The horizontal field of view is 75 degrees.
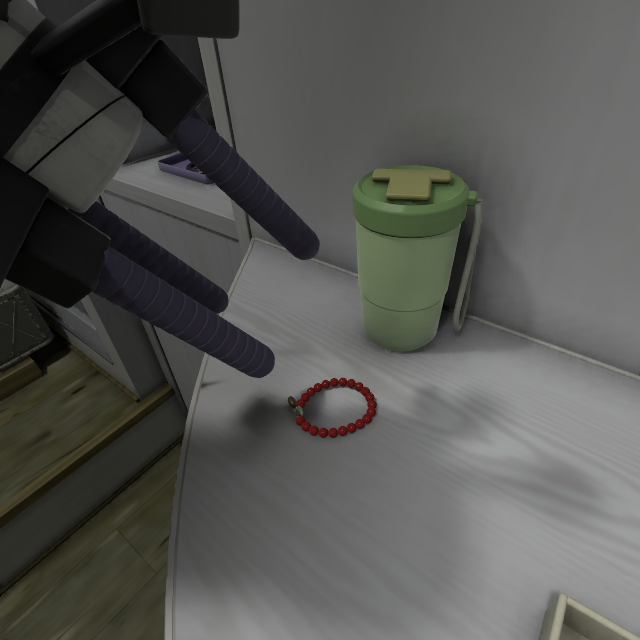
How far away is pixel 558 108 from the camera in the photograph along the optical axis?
252 mm

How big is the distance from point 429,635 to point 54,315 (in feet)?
4.383

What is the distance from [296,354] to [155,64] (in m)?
0.236

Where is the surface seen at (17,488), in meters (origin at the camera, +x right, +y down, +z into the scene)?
(-0.653, 0.364, 0.901)

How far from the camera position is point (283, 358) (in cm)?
34.6

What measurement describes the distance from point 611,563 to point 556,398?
11.0cm

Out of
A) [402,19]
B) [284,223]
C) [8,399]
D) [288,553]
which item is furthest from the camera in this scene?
[8,399]

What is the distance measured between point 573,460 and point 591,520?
0.038 meters

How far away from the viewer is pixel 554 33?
0.770 ft

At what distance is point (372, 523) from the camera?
9.37 inches

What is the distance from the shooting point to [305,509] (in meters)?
0.247

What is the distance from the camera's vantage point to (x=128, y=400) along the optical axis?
107.7 cm

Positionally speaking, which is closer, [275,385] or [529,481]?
[529,481]

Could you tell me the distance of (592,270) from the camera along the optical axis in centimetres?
28.9

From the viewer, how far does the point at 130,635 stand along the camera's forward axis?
843 mm

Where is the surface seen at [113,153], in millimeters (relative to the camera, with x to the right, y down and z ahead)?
(-68, -55, 137)

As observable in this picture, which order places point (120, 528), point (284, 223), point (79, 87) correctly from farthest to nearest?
point (120, 528) → point (284, 223) → point (79, 87)

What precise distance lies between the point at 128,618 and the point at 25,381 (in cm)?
66.0

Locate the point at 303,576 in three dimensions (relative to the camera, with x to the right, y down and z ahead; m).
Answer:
(-0.009, 0.134, 0.219)

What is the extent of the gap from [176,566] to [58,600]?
3.130 ft

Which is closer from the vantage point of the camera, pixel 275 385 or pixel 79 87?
pixel 79 87

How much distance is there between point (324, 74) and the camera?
33.7 cm

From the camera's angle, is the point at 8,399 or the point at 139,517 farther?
the point at 8,399
